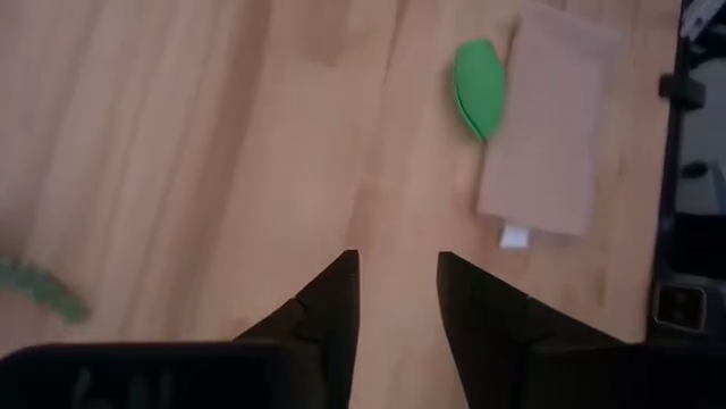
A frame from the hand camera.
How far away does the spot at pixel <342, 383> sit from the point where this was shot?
Roughly 0.075 metres.
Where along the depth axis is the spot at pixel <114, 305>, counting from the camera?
The spot at pixel <114, 305> sits about 0.297 metres away.
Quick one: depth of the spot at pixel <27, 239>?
The camera is 0.290 metres from the spot at pixel <27, 239>.
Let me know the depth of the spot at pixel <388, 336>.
Around 0.338 metres.
